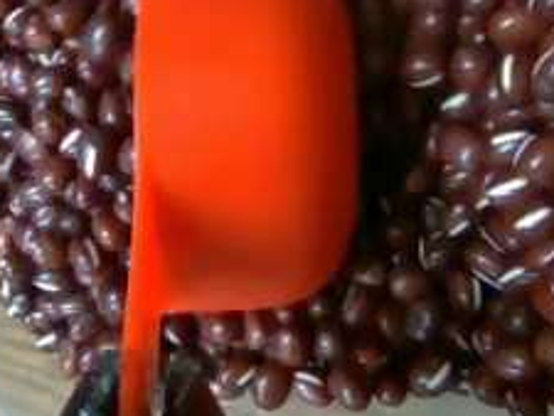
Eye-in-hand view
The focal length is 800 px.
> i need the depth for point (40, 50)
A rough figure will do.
12 cm
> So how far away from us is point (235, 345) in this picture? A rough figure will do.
12 cm
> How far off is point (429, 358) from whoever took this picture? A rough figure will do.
12 cm
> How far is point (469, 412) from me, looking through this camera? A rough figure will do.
16 cm
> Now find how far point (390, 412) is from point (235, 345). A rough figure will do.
6 cm
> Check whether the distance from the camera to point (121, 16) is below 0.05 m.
no
